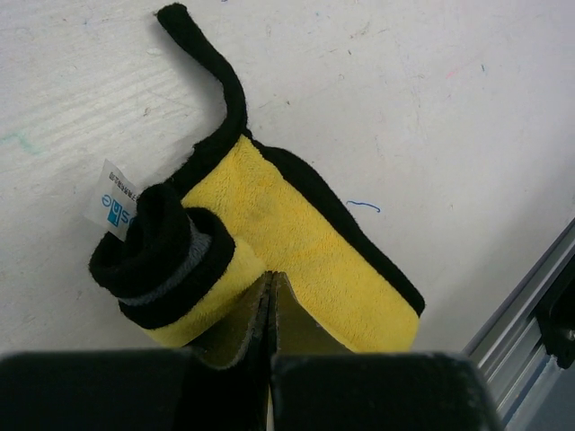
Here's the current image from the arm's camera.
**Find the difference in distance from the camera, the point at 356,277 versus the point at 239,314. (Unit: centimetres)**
By about 7.3 cm.

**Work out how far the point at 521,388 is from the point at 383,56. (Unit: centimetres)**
Roughly 27.4 cm.

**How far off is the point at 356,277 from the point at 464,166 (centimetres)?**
I'd say 11.9 cm.

